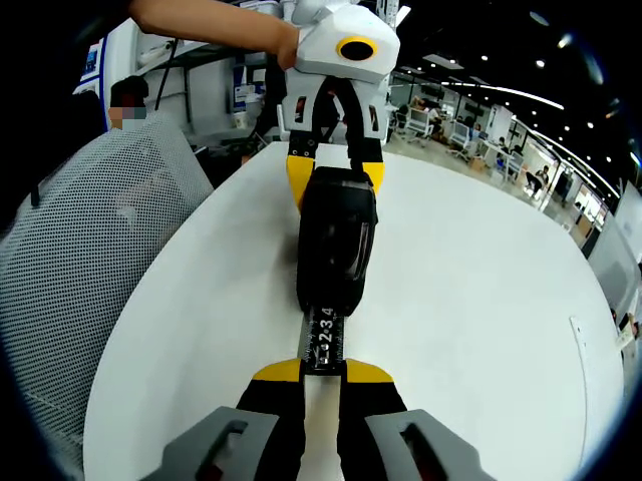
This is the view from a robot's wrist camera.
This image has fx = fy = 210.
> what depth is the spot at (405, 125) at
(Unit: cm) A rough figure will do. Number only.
335
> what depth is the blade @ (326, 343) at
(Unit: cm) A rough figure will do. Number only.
12
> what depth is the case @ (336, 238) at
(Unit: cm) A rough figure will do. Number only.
12
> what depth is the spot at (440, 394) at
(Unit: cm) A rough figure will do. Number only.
11
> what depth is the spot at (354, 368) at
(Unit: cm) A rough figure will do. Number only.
9
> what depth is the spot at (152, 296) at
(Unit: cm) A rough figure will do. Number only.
14
